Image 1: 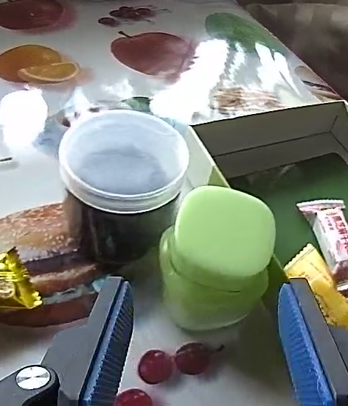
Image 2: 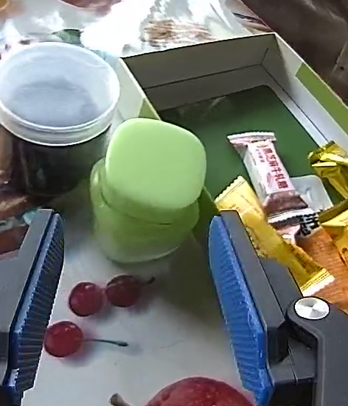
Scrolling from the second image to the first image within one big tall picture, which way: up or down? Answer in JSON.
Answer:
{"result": "up"}
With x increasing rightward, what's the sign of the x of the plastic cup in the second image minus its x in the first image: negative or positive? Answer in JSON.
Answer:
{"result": "negative"}
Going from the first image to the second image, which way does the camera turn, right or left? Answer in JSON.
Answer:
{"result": "right"}
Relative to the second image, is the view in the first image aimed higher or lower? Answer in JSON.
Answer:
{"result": "higher"}
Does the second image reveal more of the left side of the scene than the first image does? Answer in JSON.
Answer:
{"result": "no"}
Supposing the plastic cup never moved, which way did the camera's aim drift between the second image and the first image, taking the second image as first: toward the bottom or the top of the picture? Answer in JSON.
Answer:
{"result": "the top"}
